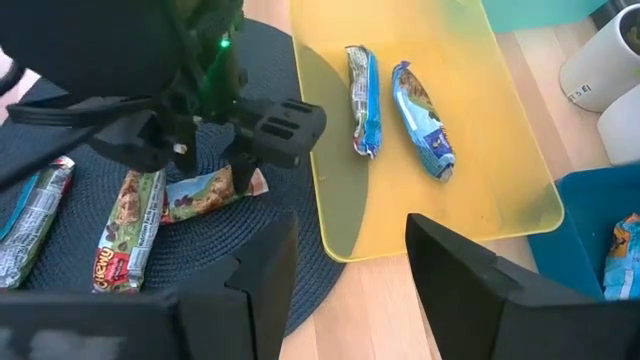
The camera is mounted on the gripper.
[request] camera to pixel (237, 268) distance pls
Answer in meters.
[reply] Estimated at 0.07 meters.
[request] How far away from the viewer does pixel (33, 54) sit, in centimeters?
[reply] Its depth is about 12 centimeters.
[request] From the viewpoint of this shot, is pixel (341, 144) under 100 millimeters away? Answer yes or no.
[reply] no
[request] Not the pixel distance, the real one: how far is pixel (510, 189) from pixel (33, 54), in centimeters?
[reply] Looks like 33 centimeters.
